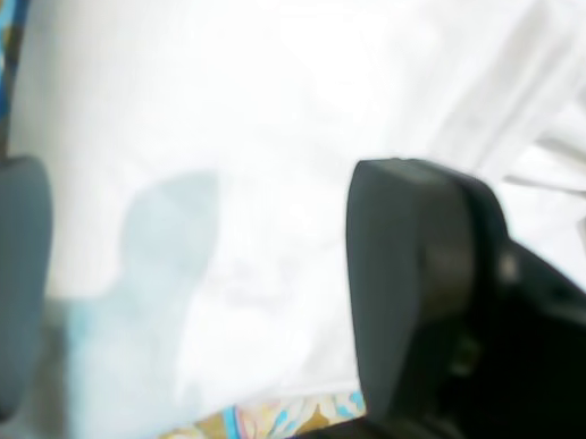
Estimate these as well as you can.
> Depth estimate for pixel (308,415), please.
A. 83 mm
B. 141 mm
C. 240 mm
C. 240 mm
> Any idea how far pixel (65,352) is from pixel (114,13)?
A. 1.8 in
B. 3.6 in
B. 3.6 in
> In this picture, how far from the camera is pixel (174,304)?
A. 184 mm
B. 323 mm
A. 184 mm
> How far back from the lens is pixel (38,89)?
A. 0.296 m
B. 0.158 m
B. 0.158 m
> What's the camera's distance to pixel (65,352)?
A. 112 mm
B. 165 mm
B. 165 mm
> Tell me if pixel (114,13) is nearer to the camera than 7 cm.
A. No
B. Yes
A. No
